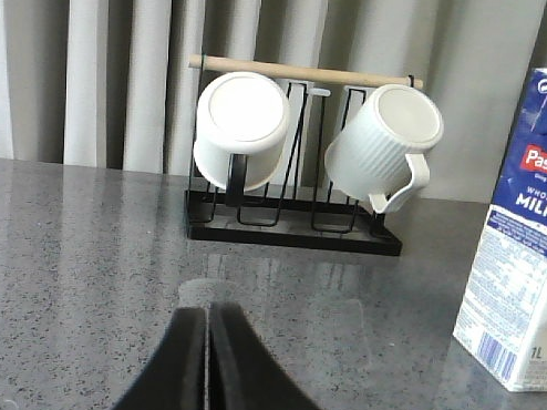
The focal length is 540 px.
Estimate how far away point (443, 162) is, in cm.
80.8
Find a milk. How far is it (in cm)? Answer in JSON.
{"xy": [513, 324], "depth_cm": 35.4}
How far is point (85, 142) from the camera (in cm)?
76.1
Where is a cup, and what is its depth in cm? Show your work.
Pixel: (375, 163)
Edge pixels: (351, 197), (430, 101)
Size in the image = sqrt((430 - 351)^2 + (197 - 101)^2) = 124 px
True size ≈ 11.8 cm
Distance = focal length * true size / size in the image = 540 * 11.8 / 124 = 51.4 cm
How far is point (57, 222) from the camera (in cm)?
55.1
